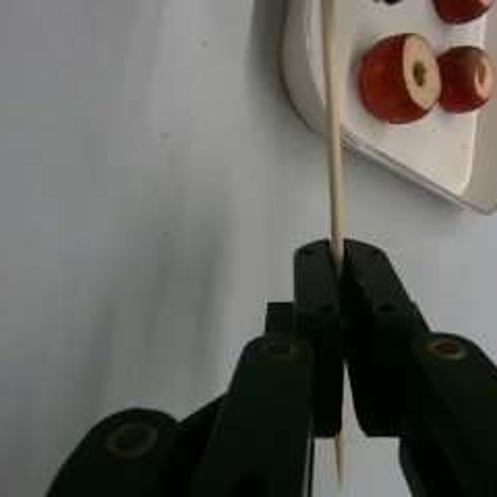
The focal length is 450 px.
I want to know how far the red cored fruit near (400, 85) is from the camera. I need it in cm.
15.3 cm
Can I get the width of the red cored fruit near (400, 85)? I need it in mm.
31 mm
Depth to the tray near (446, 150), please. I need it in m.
0.213 m
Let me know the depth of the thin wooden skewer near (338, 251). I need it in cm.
9.6 cm
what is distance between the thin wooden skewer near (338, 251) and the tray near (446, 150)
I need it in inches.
5.6 in
